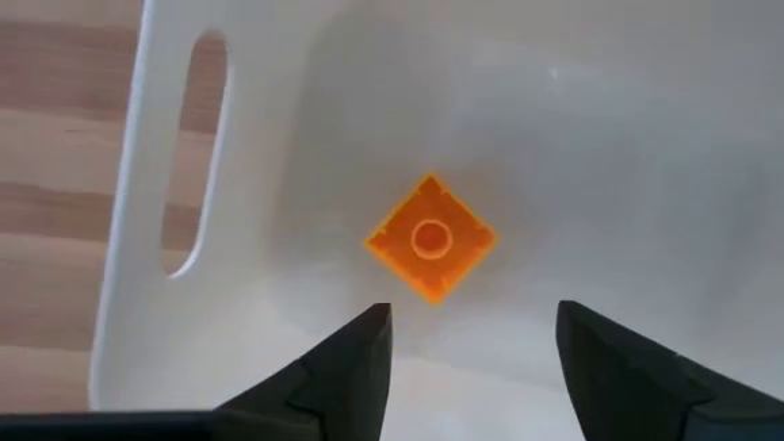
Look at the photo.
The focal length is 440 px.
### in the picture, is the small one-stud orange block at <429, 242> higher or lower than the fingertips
higher

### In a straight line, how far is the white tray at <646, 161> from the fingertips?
10.6 centimetres

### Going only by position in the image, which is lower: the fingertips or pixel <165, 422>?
pixel <165, 422>

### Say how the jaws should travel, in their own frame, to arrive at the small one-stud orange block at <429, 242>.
left 1.3 centimetres, up 0.4 centimetres and forward 4.2 centimetres

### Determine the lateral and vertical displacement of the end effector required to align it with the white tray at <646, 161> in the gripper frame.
right 7.1 centimetres and up 2.6 centimetres

